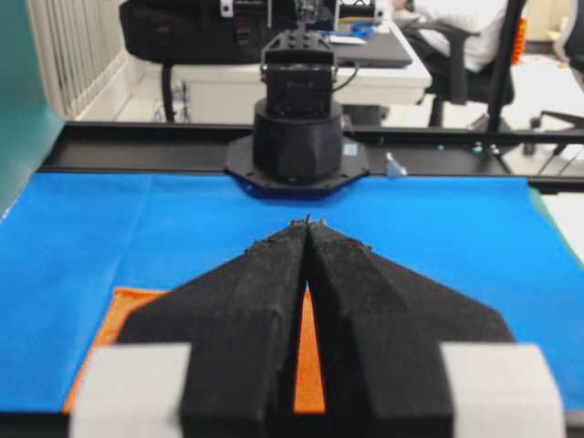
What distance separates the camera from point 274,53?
69.7 centimetres

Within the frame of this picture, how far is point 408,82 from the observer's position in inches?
54.87

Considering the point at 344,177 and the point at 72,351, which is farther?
the point at 344,177

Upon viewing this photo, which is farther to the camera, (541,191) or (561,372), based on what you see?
(541,191)

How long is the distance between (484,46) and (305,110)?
4.873ft

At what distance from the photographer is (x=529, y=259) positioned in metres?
0.68

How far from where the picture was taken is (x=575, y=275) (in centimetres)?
64.9

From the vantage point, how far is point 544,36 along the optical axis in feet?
13.83

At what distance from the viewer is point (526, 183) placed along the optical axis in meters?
0.84

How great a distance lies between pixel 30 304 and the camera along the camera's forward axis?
604 mm

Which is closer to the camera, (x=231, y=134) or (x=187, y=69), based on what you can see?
(x=231, y=134)

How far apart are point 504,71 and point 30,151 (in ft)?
2.45

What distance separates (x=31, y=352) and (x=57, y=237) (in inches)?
8.18

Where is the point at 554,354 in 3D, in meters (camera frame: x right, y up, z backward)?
(0.254, -0.130, -0.538)

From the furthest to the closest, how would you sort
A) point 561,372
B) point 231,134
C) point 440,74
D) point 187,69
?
point 440,74 > point 187,69 > point 231,134 > point 561,372

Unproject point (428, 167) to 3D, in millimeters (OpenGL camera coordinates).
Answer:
(225, 73, -889)

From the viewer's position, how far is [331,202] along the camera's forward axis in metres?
0.80

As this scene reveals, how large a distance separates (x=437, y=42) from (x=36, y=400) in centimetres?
187.5

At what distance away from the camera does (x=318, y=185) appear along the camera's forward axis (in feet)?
2.57

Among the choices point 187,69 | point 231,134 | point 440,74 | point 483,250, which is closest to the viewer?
point 483,250

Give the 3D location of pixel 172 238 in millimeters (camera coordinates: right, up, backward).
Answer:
(-135, -29, -716)

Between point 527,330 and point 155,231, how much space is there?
0.44 meters

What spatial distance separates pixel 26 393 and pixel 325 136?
1.509 ft
